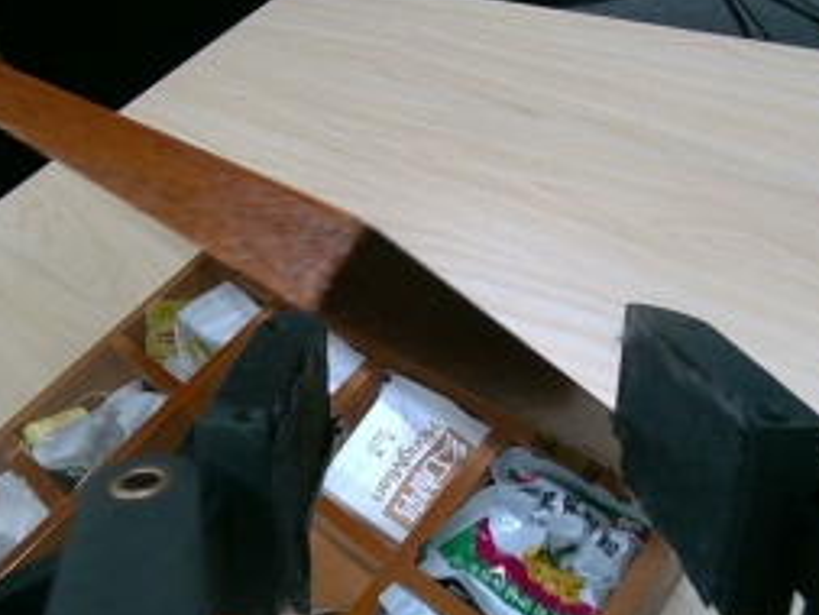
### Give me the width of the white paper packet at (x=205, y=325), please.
40 mm.

